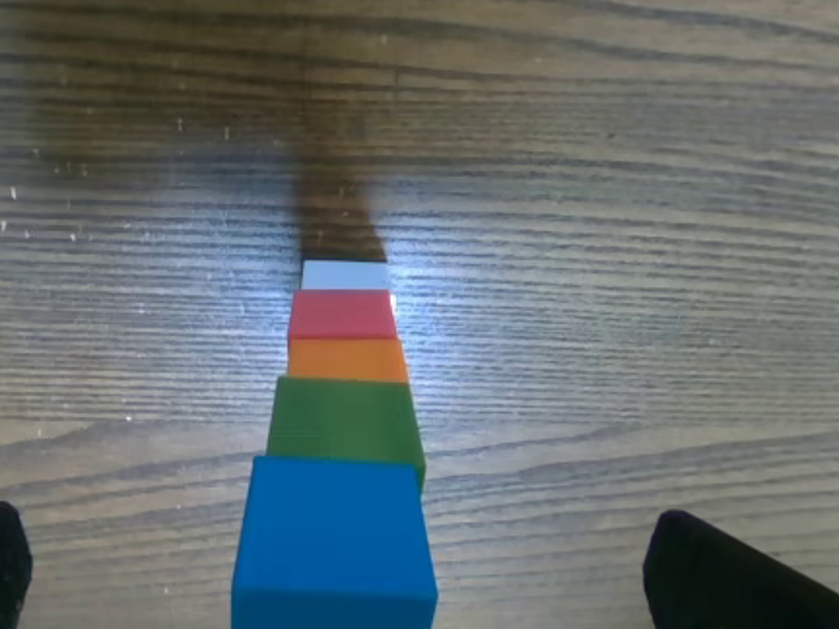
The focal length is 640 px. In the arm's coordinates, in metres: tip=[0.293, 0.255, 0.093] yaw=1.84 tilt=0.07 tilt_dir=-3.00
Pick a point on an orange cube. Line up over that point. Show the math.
Orange cube: at (356, 360)
Where the gripper would land: (336, 300)
Offset right in the image ≈ 0.004 m
Offset up in the image ≈ 0.008 m, ignoring height (the point only appears below the landing spot because of the viewpoint)
Image right, in the arm's axes = (cos(yaw), sin(yaw)) = (cos(1.84), sin(1.84)) = (-0.266, 0.964)
Image up, in the arm's axes = (-sin(yaw), cos(yaw)) = (-0.964, -0.266)
Move = offset right * image right + offset up * image up = 0.004 * (-0.266, 0.964) + 0.008 * (-0.964, -0.266) = (-0.009, 0.002) m
Target = tip + move = (0.293, 0.255) + (-0.009, 0.002) = (0.284, 0.257) m
Length of the move = sqrt((-0.009)^2 + 0.002^2) = 0.009 m
Lined up already (within 0.02 m)? 0.009 < 0.02, so yes
